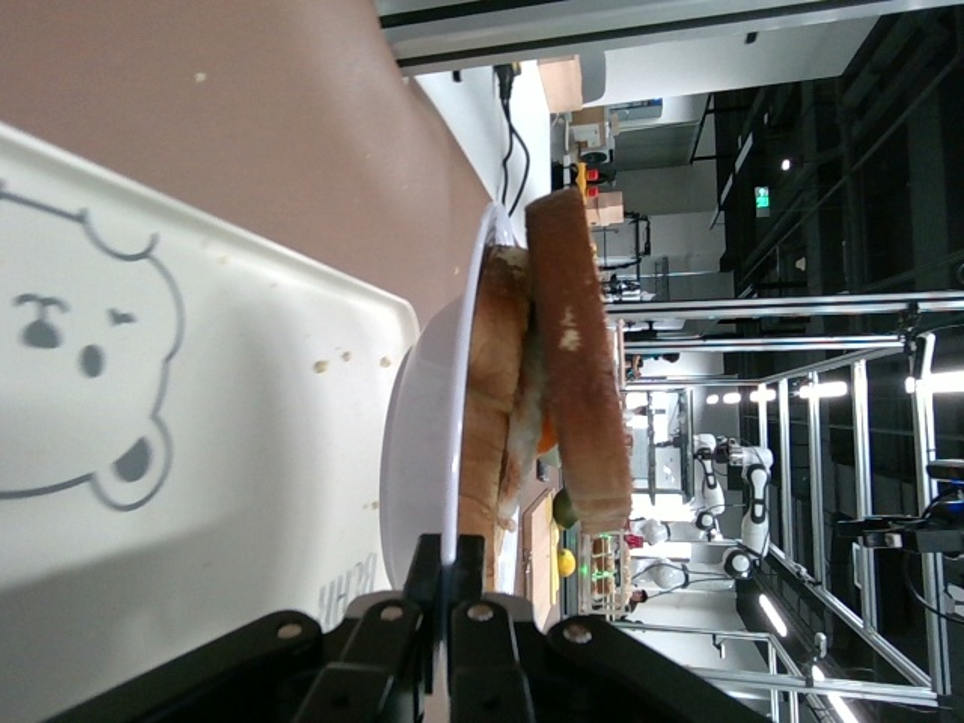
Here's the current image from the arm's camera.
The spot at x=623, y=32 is 7.0 inches above the table.
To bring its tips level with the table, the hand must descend 4.7 inches.
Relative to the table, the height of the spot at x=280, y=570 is 0.0 inches.
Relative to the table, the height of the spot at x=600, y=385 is 6.5 inches.
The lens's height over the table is 6.7 inches.
